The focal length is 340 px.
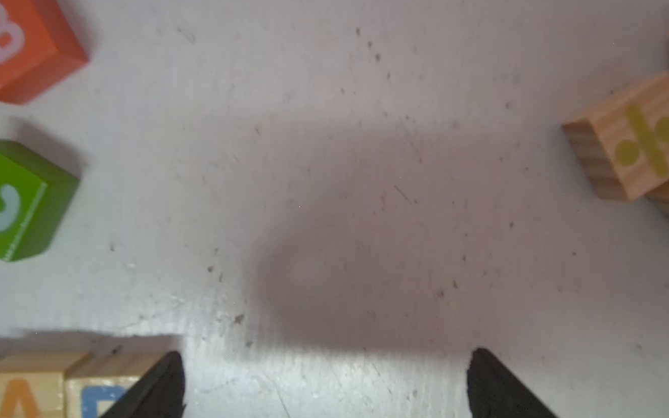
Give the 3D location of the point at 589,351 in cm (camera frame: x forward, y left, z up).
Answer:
(13.8, -9.9, -5.1)

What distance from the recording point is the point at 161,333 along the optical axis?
0.454ft

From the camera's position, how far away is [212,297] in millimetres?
137

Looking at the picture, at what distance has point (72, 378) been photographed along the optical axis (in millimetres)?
127

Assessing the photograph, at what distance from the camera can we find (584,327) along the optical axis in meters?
0.14

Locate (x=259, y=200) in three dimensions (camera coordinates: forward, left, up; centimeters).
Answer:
(13.4, 3.0, 0.4)

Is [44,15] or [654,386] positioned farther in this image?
[654,386]

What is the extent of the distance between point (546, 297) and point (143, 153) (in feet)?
0.55

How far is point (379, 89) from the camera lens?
130 mm

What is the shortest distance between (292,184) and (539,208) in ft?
0.32

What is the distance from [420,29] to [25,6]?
0.14 metres

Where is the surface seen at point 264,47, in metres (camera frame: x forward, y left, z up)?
(0.129, 0.028, 0.060)

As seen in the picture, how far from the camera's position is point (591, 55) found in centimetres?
12.9

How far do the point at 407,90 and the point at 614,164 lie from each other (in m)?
0.08

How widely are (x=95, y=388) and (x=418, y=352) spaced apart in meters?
0.12

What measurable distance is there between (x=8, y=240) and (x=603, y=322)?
0.728 feet

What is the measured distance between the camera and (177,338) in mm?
138

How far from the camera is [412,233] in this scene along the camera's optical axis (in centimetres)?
13.5

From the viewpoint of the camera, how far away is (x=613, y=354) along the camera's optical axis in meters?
0.14
